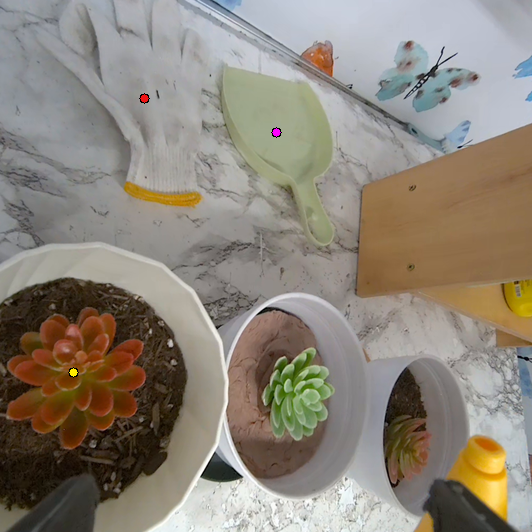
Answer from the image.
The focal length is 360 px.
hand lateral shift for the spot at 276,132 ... 1.8 centimetres to the right.
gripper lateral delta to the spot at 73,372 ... 9.5 centimetres to the left.
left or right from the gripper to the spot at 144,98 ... Left.
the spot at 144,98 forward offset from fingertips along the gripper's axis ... 30.1 centimetres.
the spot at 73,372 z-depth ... 17.9 centimetres.
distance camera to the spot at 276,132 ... 41.8 centimetres.
